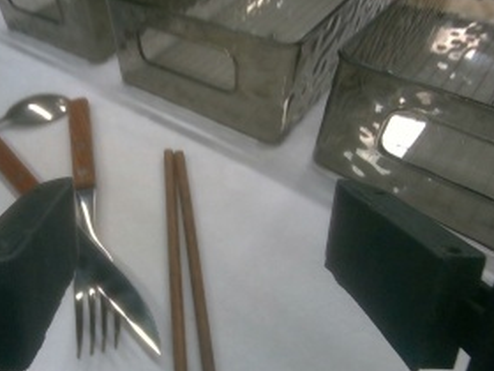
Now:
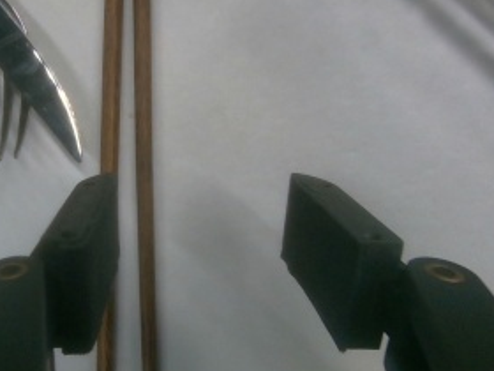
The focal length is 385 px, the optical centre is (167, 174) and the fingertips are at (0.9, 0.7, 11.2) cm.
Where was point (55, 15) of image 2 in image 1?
[135, 256]
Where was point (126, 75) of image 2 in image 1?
[185, 290]
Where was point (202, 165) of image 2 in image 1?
[251, 352]
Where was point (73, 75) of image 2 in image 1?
[149, 294]
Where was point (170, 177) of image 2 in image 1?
[227, 364]
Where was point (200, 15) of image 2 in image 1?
[231, 248]
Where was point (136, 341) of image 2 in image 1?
out of view
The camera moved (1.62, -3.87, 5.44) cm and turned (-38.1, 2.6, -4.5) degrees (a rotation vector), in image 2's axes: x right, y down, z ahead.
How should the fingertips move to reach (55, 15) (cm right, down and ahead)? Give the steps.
Match in image 1: (135, 256)
Lens distortion: small
Corrected for the turn = (135, 256) rotated by (38.1, -2.6, 4.5) degrees = (117, -19)
Parallax in x = 117 - 55 = 62 px
Pixels from centre = 117 - 167 = -50 px
Depth = (focal length * move right - pixels from centre * move ahead) / parallax = (385 * 1.62 - (-50) * 5.44) / 62 = (623.7 - (-272)) / 62 = 895.7 / 62 = 14.4 cm
Right of the camera = (x - centre x) * depth / focal length = (55 - 167) * 14.4 / 385 = -4.2 cm
Down from the camera = (y - centre y) * depth / focal length = (15 - 174) * 14.4 / 385 = -5.9 cm
Offset = (right, down, depth) - fingertips = (-4.2, -5.9, 14.4) - (0.9, 0.7, 11.2) = (-5.1, -6.6, 3.2) cm
Would closing now pinch that exact spot? no
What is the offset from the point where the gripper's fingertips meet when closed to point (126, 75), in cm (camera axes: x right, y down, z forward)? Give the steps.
Match in image 1: (185, 290)
Lens distortion: small
Corrected for the turn = (185, 290) rotated by (38.1, -2.6, 4.5) degrees = (168, 24)
Parallax in y = 24 - 75 = -51 px
Pixels from centre = 24 - 174 = -150 px
Depth = (focal length * move down - pixels from centre * move ahead) / parallax = (385 * (-3.87) - (-150) * 5.44) / (-51) = (-1489.95 - (-816)) / (-51) = -673.95 / (-51) = 13.2 cm
Right of the camera = (x - centre x) * depth / focal length = (126 - 167) * 13.2 / 385 = -1.4 cm
Down from the camera = (y - centre y) * depth / focal length = (75 - 174) * 13.2 / 385 = -3.4 cm
Offset = (right, down, depth) - fingertips = (-1.4, -3.4, 13.2) - (0.9, 0.7, 11.2) = (-2.3, -4.1, 2.0) cm
Would closing now pinch that exact spot? no
